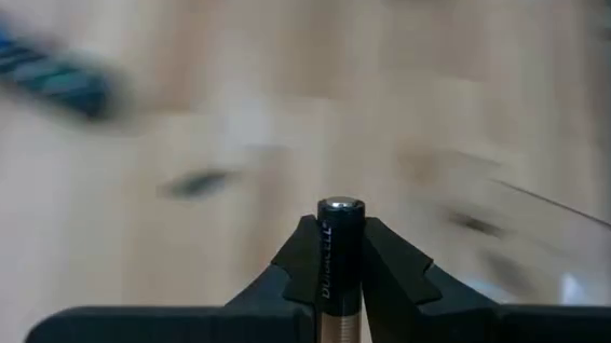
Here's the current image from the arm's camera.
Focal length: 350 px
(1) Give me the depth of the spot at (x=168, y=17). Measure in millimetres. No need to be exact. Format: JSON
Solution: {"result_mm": 291}
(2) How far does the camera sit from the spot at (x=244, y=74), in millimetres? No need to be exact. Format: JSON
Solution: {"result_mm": 298}
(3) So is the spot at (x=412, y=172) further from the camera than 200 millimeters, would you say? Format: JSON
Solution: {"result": true}
